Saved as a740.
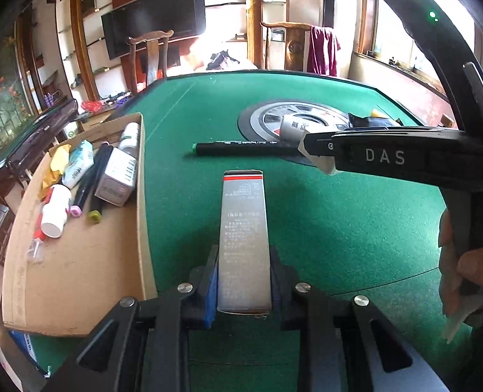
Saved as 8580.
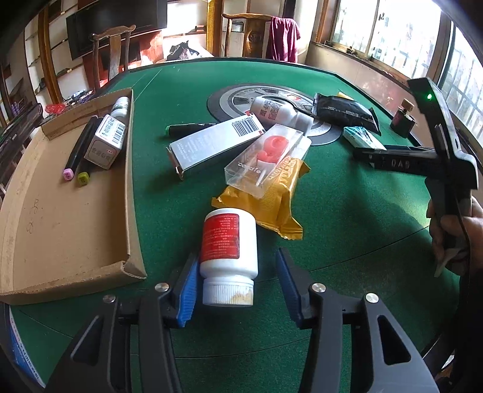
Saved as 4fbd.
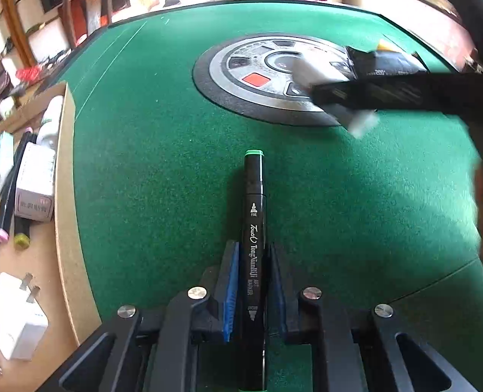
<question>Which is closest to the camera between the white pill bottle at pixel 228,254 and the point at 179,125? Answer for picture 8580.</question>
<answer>Of the point at 179,125 and the white pill bottle at pixel 228,254, the one nearer the lens is the white pill bottle at pixel 228,254.</answer>
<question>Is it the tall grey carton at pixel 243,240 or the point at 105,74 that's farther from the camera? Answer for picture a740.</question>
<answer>For the tall grey carton at pixel 243,240 versus the point at 105,74, the deeper object is the point at 105,74.</answer>
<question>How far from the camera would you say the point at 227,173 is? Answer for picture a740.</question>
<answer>The camera depth at the point at 227,173 is 13.6 centimeters.</answer>
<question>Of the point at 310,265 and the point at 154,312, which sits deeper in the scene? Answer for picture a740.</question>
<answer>In terms of distance to the camera, between the point at 310,265 and the point at 154,312 the larger belongs to the point at 310,265.</answer>
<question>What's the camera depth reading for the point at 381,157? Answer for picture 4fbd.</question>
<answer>The point at 381,157 is at a depth of 16.4 centimeters.</answer>
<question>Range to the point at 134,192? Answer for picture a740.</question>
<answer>The camera depth at the point at 134,192 is 18.7 centimeters.</answer>
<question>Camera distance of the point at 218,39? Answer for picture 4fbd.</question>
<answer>The point at 218,39 is at a depth of 29.5 centimeters.</answer>
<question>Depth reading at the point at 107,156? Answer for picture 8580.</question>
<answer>The picture puts the point at 107,156 at a depth of 14.7 centimeters.</answer>
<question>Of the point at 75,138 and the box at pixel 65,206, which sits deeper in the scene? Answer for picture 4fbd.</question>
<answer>Of the point at 75,138 and the box at pixel 65,206, the one sitting further away is the point at 75,138.</answer>
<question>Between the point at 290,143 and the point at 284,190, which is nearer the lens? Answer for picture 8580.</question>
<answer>Comparing the point at 284,190 and the point at 290,143, the smaller distance from the camera belongs to the point at 284,190.</answer>
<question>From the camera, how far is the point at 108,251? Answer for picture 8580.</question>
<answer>The camera is separated from the point at 108,251 by 11.3 centimeters.</answer>
